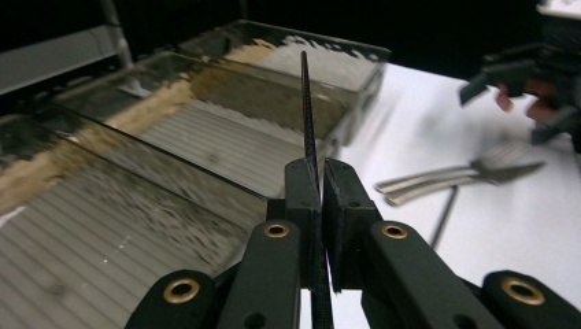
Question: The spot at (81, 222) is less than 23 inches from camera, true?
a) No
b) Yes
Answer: b) Yes

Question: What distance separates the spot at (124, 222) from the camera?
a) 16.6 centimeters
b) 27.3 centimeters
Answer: b) 27.3 centimeters

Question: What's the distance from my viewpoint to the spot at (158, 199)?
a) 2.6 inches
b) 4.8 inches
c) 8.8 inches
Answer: c) 8.8 inches

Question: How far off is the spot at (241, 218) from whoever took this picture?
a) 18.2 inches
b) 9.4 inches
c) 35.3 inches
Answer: b) 9.4 inches

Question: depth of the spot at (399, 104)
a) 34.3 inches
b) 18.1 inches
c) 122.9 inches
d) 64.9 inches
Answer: b) 18.1 inches

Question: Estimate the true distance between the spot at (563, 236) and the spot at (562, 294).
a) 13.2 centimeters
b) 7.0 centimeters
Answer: b) 7.0 centimeters

